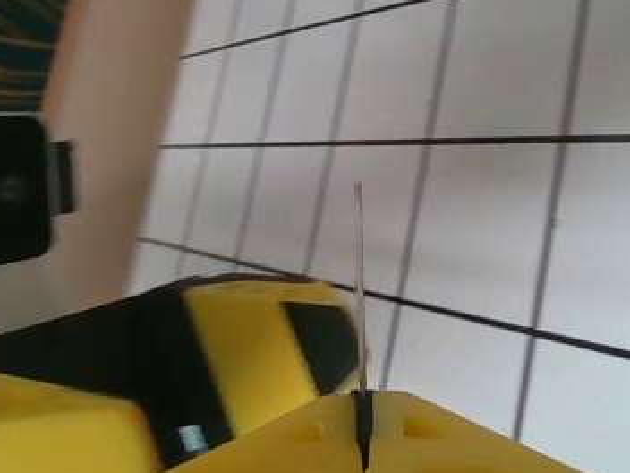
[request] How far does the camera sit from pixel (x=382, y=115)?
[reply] 47.9 cm.
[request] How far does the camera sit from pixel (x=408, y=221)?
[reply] 44.1 cm.
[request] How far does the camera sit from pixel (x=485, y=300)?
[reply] 38.3 cm.
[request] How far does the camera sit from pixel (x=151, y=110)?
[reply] 79.8 cm.
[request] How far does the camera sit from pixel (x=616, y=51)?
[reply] 34.0 cm.
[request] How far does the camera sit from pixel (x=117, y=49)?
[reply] 79.9 cm.
